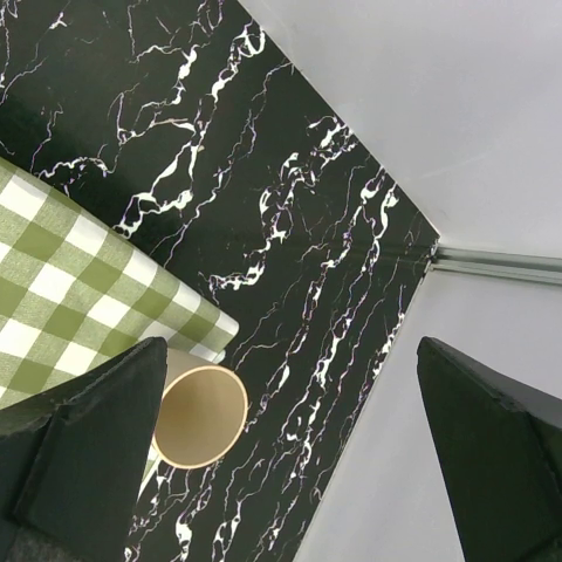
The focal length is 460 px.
The approach-axis offset between the TCP and the green-and-white checked cloth at (34, 293) is 13.6 centimeters.
Straight-line range from the fingertips to the beige cup at (200, 422): 25.5 centimeters.
Relative to the jaws, the side-to-side position of the green-and-white checked cloth at (34, 293) is 19.4 centimeters to the left.
